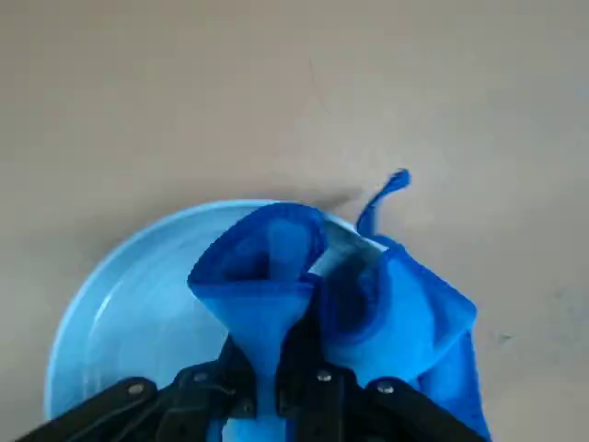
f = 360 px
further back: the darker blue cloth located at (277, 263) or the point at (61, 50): point at (61, 50)
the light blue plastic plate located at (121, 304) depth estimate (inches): 7
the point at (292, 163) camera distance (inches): 8
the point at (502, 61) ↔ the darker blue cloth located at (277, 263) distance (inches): 7
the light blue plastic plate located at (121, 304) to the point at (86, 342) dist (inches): 1
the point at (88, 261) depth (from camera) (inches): 8
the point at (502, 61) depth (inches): 8
